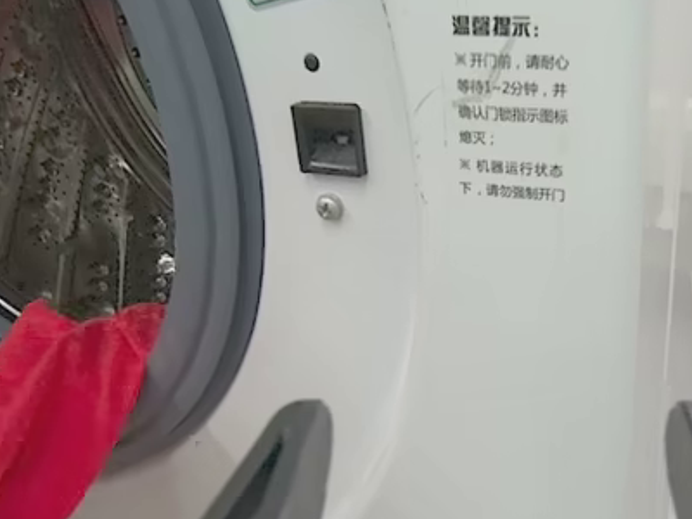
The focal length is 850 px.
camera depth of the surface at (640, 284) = 206 mm
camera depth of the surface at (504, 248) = 218 mm
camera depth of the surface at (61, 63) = 683 mm
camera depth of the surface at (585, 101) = 191 mm
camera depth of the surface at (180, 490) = 364 mm
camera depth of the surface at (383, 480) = 277 mm
